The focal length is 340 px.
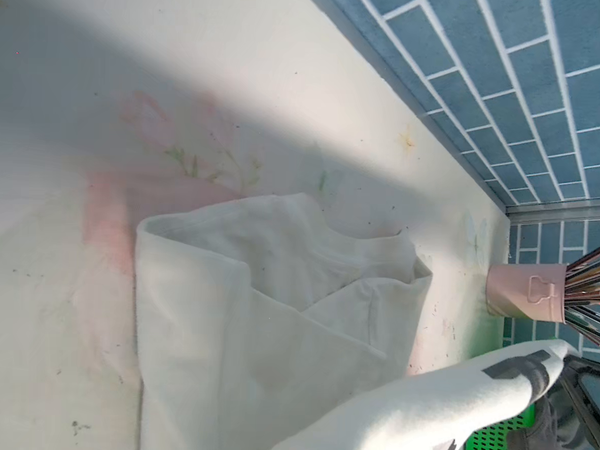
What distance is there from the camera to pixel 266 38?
242 mm

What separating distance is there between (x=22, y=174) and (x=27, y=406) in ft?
0.282

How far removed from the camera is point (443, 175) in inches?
17.24

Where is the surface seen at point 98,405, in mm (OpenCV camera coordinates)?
(-91, 78, 159)

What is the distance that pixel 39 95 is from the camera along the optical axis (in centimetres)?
15.8

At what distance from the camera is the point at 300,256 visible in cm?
24.5

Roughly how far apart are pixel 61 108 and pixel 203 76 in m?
0.072

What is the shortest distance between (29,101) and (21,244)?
53 millimetres

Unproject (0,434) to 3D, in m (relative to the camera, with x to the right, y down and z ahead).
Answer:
(-0.115, 0.076, 0.137)

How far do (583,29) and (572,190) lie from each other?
423mm

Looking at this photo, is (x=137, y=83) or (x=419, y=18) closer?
(x=137, y=83)

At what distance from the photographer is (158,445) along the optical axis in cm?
16.9

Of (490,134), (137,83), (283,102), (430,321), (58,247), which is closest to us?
(58,247)

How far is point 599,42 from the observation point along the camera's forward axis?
0.978ft

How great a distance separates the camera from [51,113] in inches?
6.31

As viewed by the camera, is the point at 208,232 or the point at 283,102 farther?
the point at 283,102

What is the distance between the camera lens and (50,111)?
16.0 centimetres

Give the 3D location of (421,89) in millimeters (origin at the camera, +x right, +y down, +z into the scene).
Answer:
(144, -144, 405)

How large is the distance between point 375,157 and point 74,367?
0.268 metres

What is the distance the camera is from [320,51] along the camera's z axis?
28.0cm

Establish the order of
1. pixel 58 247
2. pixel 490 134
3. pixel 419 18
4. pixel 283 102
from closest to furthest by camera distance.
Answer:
pixel 58 247 → pixel 283 102 → pixel 419 18 → pixel 490 134

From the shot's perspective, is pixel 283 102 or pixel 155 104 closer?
pixel 155 104

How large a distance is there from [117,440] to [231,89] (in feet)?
0.607
